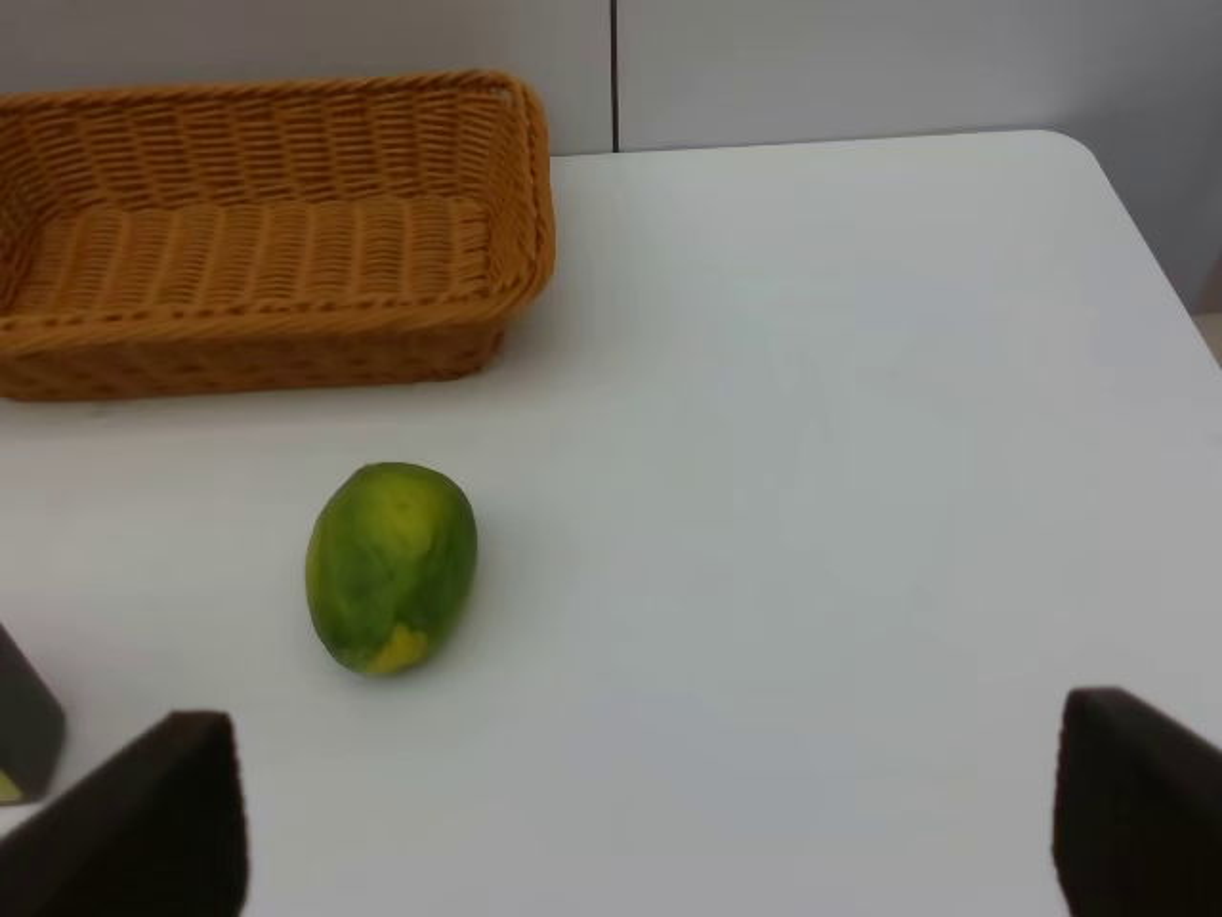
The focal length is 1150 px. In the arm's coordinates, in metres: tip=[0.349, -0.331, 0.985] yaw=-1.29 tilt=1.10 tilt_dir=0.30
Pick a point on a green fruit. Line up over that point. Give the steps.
Green fruit: at (392, 566)
Where the gripper would land: below the picture
Error right in the picture: about -0.089 m
Error up in the picture: about 0.184 m
Picture right, in the arm's axes = (cos(yaw), sin(yaw)) = (cos(-1.29), sin(-1.29)) = (0.277, -0.961)
Picture up, in the arm's axes = (-sin(yaw), cos(yaw)) = (0.961, 0.277)
Move = error right * picture right + error up * picture up = -0.089 * (0.277, -0.961) + 0.184 * (0.961, 0.277) = (0.152, 0.136) m
Goal = tip + move = (0.349, -0.331) + (0.152, 0.136) = (0.501, -0.195) m
Distance to move = sqrt(0.152^2 + 0.136^2) = 0.204 m
Lined up before the move (within 0.02 m)? 0.204 >= 0.02, so no
